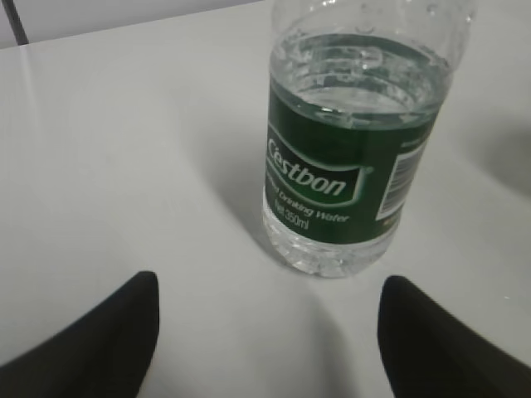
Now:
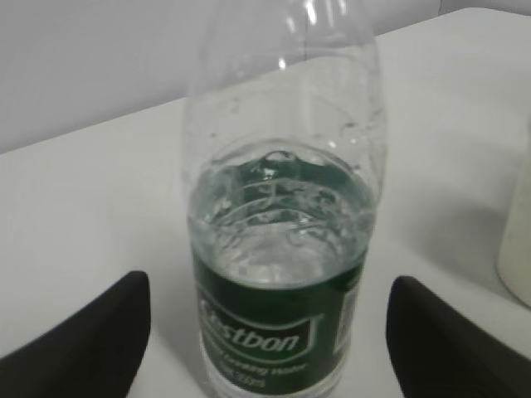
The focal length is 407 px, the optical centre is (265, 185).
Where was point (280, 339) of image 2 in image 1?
[328, 181]
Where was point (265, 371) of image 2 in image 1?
[311, 212]
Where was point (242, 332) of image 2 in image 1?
[297, 167]
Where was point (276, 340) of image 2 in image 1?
[325, 181]
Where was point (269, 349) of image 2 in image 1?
[317, 189]
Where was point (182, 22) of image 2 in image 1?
out of view
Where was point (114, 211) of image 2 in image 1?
[185, 99]
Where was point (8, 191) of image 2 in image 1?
[94, 73]
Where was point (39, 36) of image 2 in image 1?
out of view
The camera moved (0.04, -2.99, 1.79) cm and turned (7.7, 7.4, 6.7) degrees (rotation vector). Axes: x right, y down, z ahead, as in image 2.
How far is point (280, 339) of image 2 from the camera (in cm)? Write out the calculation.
Same point in image 1: (328, 181)
Lens distortion: small
With the camera's turn undone = (328, 181) rotated by (-7.7, -7.4, -6.7) degrees = (278, 231)
Parallax in y = 231 - 339 = -108 px
Pixels from centre = 231 - 185 = 46 px
Depth = (focal length * move down - pixels from centre * move ahead) / parallax = (407 * (-2.99) - 46 * 1.79) / (-108) = (-1216.93 - 82.34) / (-108) = -1299.27 / (-108) = 12.0 cm
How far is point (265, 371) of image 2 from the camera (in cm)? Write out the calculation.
Same point in image 1: (311, 212)
Lens distortion: small
With the camera's turn undone = (311, 212) rotated by (-7.7, -7.4, -6.7) degrees = (265, 265)
Parallax in y = 265 - 371 = -106 px
Pixels from centre = 265 - 185 = 80 px
Depth = (focal length * move down - pixels from centre * move ahead) / parallax = (407 * (-2.99) - 80 * 1.79) / (-106) = (-1216.93 - 143.2) / (-106) = -1360.13 / (-106) = 12.8 cm
